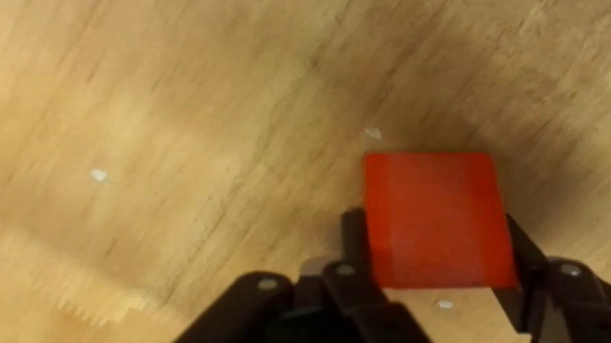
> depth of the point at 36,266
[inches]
7.4 inches.
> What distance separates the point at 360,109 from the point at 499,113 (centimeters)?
4.3 centimeters.
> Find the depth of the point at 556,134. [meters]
0.153 meters.
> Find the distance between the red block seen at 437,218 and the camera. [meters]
0.143 meters.
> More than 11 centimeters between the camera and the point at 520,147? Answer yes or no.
Yes.
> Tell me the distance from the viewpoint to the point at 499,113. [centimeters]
15.2 centimeters.
